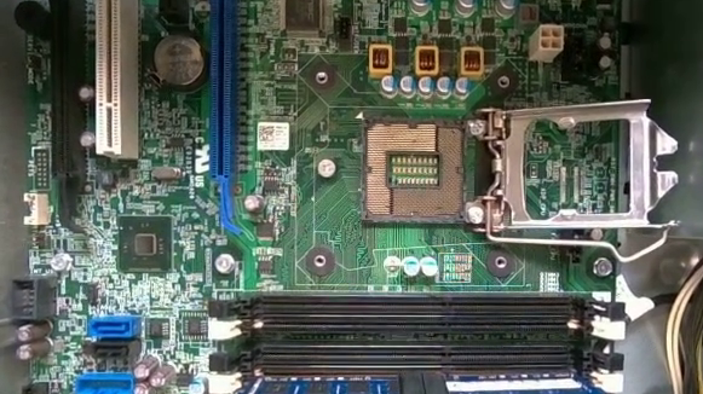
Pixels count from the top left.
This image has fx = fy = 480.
- Does the open processor socket measure less than 7.1 cm from side to side?
= Yes
- Can you tell how far the ram is from the camera? Report lengths in cm. Leave out the unit.
= 18.1
- Depth to the green motherboard, please. Report lengths in cm. Leave out the unit.
= 19.7
